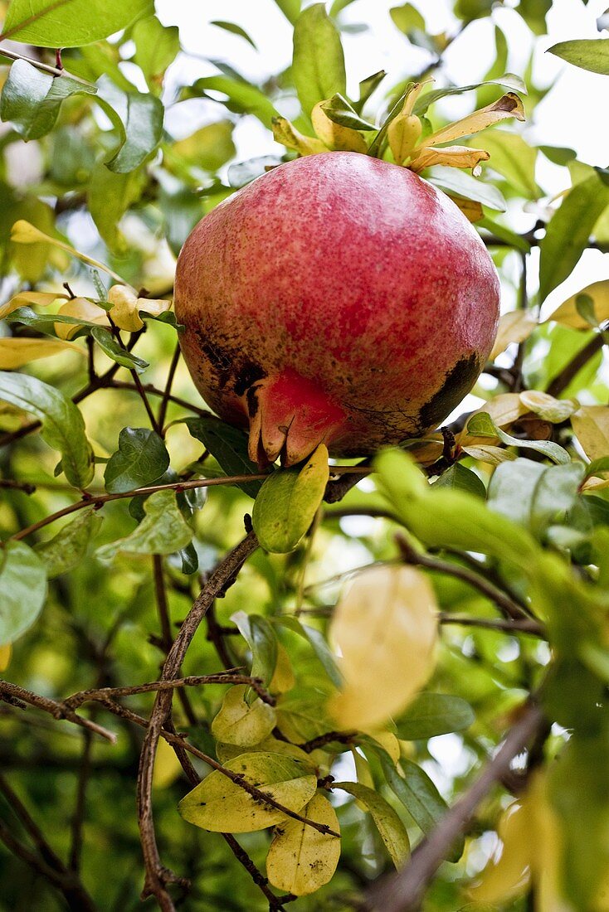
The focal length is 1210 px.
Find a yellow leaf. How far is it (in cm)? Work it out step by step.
Pixel: (383, 645)
Endpoints: (360, 729), (401, 568)
Span in pixels = sqrt((401 - 360)**2 + (729 - 568)**2) = 166 px
Real span ~ 3.7 cm
Distance = focal length * real span / span in pixels = 1210 * 3.7 / 166 = 27.0 cm
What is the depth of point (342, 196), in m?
0.35
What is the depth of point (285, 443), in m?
0.37
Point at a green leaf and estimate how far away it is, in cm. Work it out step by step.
Pixel: (244, 806)
Endpoints: (182, 815), (314, 775)
Span in pixels = sqrt((314 - 182)**2 + (815 - 775)**2) = 138 px
Real span ~ 4.0 cm
Distance = focal length * real span / span in pixels = 1210 * 4.0 / 138 = 35.1 cm
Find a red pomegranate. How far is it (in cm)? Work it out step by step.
Pixel: (334, 306)
Endpoints: (183, 341), (496, 273)
Span in pixels = sqrt((496 - 183)**2 + (341 - 273)**2) = 320 px
Real span ~ 9.5 cm
Distance = focal length * real span / span in pixels = 1210 * 9.5 / 320 = 35.9 cm
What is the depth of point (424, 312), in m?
0.35
